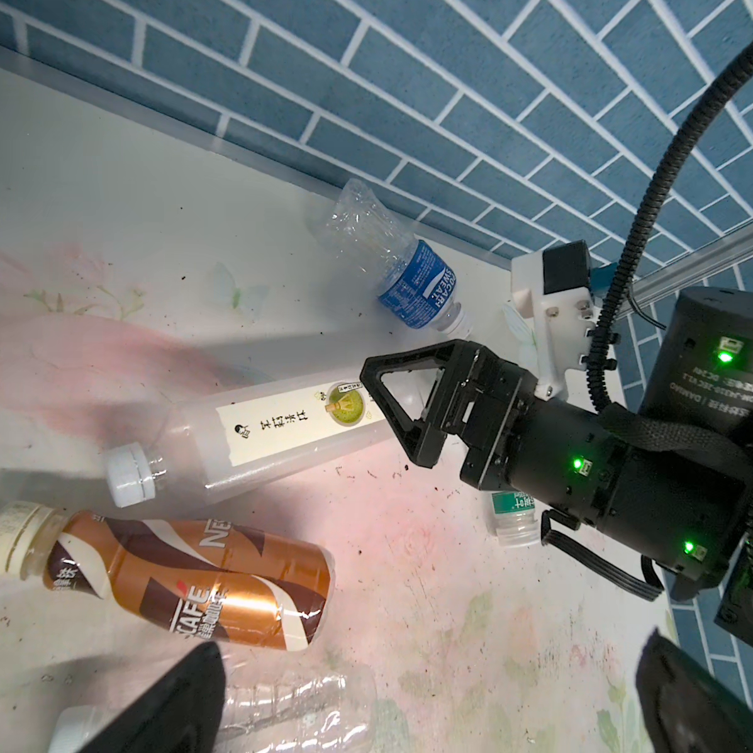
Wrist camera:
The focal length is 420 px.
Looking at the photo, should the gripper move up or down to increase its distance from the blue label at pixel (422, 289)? down
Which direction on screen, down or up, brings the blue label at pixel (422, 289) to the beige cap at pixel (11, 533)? down
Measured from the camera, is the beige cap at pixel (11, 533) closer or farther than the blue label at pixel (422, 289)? closer
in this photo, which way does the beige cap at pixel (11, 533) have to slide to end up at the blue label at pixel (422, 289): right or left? right
